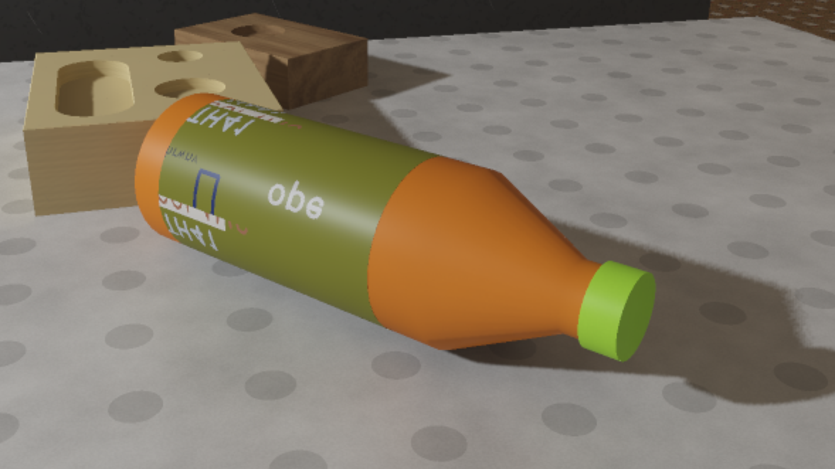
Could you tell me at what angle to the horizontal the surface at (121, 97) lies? around 0°
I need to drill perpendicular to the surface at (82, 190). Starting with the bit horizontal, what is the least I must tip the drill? around 0°
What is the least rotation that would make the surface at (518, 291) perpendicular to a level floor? around 15°
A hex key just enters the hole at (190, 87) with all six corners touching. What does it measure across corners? around 3.7cm
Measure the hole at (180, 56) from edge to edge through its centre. around 2.6cm
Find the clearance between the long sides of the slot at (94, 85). around 3.8cm
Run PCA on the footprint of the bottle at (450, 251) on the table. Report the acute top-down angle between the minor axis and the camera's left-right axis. around 55°
